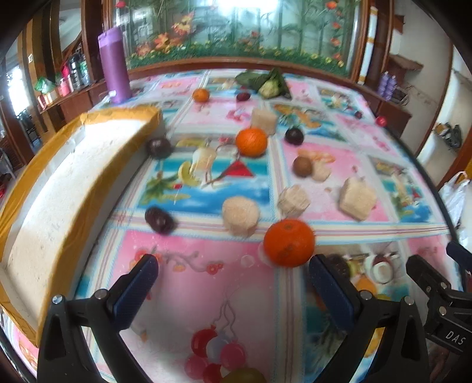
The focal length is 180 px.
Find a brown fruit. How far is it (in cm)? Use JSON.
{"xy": [302, 166], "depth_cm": 16.6}
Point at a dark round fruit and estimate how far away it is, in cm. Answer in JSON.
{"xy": [294, 135], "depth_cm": 20.3}
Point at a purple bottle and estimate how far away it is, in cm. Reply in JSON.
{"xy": [118, 83], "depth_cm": 30.8}
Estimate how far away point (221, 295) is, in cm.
10.8
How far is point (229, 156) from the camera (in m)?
0.20
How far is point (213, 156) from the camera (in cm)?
19.5
